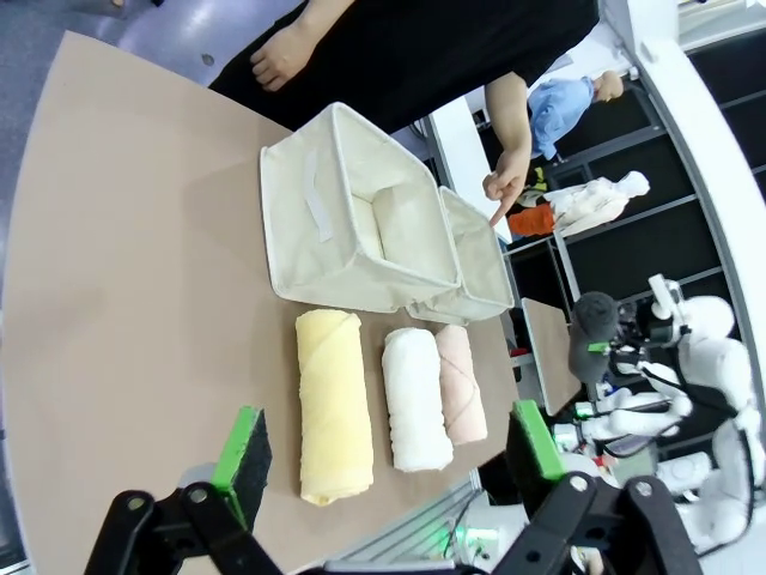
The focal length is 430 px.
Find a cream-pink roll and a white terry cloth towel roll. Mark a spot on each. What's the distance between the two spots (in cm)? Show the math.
Cream-pink roll: pixel (461, 406), depth ≈ 72.8 cm
White terry cloth towel roll: pixel (421, 446), depth ≈ 57.0 cm
Offset in the image plane ≈ 8.4 cm
Depth offset = 72.8 - 57.0 = 15.8 cm
Distance = sqrt(offset in the image plane^2 + depth offset^2) = sqrt(8.4^2 + 15.8^2) = 17.9 cm
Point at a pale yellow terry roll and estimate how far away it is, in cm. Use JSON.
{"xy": [336, 452], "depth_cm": 42.8}
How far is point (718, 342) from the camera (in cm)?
65.5
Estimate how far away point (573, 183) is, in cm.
400.6
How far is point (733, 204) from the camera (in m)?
2.901
